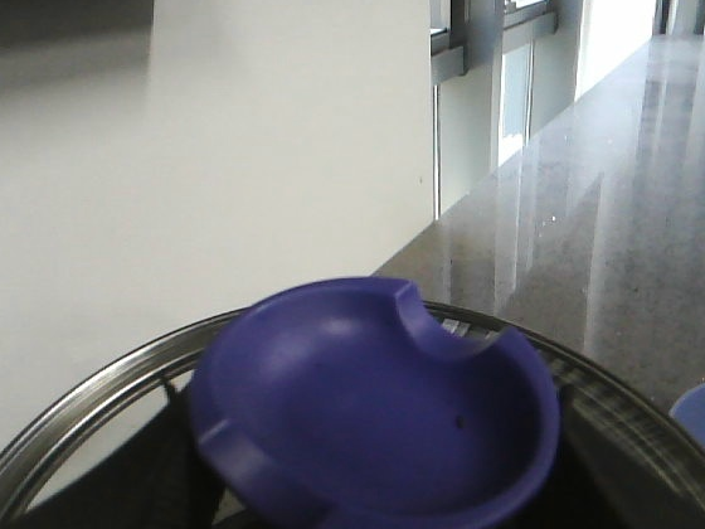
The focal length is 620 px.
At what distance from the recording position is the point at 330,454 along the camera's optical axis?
0.351ft

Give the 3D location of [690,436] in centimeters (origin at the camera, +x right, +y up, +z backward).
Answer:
(8.5, -4.3, -15.6)

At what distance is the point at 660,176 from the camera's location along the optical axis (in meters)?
0.85

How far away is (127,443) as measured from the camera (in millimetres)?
86

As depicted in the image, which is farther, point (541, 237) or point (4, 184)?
point (541, 237)

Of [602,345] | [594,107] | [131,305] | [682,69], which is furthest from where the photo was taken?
[682,69]

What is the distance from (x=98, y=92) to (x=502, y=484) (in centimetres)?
33.3

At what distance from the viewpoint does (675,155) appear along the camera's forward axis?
918 mm

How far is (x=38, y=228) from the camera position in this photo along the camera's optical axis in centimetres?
33.9

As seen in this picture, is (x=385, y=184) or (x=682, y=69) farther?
(x=682, y=69)

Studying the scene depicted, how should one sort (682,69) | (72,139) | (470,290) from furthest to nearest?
(682,69) > (470,290) > (72,139)

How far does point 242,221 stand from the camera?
469 millimetres

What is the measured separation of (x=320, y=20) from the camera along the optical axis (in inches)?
19.90

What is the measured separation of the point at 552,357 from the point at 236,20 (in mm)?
346

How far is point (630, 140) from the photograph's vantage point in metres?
0.99

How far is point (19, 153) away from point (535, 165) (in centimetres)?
74.8

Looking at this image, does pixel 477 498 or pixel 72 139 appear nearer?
pixel 477 498

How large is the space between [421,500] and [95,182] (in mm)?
317

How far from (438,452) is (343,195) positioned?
487 millimetres

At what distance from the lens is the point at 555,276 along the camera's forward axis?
2.056 feet

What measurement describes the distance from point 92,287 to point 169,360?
21.0 centimetres

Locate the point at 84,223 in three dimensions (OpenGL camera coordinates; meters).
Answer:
(-0.152, 0.024, -0.360)

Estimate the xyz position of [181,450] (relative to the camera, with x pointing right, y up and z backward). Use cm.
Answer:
(-2.8, -3.0, -10.4)
